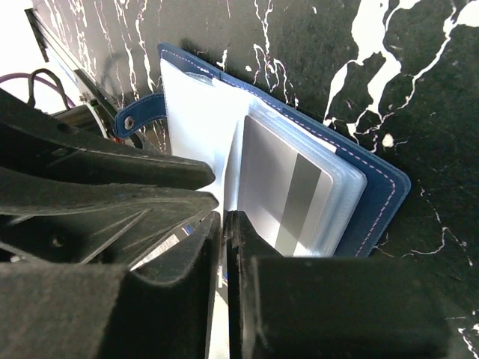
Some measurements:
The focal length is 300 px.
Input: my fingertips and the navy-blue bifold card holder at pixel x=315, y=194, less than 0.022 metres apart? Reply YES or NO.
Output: NO
